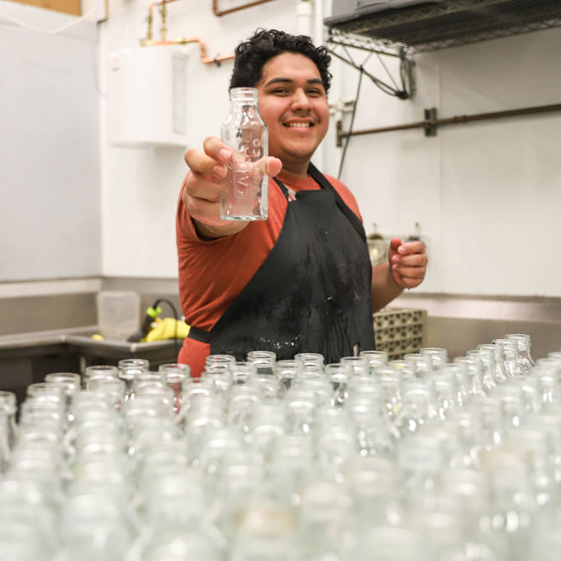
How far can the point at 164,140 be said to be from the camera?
3.83 m

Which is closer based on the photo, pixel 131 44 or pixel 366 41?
pixel 366 41

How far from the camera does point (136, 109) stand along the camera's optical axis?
3.75m

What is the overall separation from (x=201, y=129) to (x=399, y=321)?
5.91 ft

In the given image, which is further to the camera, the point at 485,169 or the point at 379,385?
the point at 485,169

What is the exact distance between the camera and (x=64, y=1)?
14.5 ft

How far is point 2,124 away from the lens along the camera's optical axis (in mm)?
3971

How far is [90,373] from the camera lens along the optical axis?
118 centimetres

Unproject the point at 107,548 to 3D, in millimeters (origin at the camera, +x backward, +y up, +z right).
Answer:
(-543, -208, -134)

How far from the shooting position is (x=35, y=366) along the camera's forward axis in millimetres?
3791

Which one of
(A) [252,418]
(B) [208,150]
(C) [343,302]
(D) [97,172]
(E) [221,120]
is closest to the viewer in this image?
(A) [252,418]

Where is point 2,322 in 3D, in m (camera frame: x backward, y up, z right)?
(-3.98, -0.24, -1.58)

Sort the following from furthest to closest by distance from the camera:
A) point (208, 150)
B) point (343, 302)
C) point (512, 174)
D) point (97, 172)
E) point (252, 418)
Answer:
point (97, 172)
point (512, 174)
point (343, 302)
point (208, 150)
point (252, 418)

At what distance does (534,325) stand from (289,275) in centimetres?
140

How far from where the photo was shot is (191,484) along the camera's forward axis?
24.6 inches

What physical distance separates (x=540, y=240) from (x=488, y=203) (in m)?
0.27

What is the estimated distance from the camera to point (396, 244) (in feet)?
6.63

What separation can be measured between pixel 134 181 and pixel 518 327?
252 cm

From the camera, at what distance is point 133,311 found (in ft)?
13.6

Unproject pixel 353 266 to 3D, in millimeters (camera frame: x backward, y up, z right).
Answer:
(-2020, 39, 211)

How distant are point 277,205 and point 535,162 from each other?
1383 mm

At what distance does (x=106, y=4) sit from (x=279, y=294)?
3.34 metres

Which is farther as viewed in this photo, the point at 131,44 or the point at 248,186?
the point at 131,44
